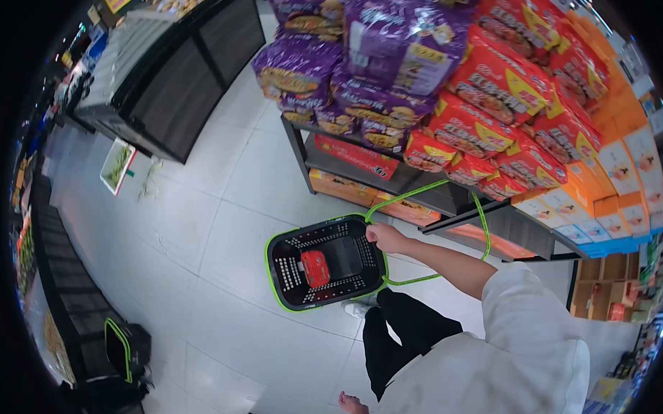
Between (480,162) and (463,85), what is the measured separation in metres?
0.226

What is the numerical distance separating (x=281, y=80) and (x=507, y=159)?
22.00 inches

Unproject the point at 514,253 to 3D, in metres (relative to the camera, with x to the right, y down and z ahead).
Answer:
(1.380, 0.329, 1.207)

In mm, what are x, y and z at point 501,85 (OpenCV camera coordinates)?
(288, -222, 253)

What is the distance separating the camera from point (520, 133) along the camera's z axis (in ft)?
1.077

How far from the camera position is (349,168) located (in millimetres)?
955

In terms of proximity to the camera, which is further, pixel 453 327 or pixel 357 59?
pixel 453 327

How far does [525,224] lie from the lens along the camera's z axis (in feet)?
2.566

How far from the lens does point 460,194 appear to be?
915 millimetres

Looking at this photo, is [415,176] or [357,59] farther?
[415,176]

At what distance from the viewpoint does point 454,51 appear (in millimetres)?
219

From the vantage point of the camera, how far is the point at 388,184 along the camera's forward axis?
3.050ft

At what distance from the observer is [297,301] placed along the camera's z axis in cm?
100.4

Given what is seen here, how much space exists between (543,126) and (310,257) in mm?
1178

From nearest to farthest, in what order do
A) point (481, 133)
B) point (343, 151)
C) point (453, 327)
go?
point (481, 133), point (453, 327), point (343, 151)

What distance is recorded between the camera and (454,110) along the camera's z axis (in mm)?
349

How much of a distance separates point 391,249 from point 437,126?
317mm

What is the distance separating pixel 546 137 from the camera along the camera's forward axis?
284mm

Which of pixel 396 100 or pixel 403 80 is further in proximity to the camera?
pixel 396 100

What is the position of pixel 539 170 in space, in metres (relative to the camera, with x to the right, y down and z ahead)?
(0.485, -0.098, 0.338)

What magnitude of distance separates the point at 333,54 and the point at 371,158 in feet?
1.640

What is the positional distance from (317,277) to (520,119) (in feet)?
3.805

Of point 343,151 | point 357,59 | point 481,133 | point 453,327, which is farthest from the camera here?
point 343,151
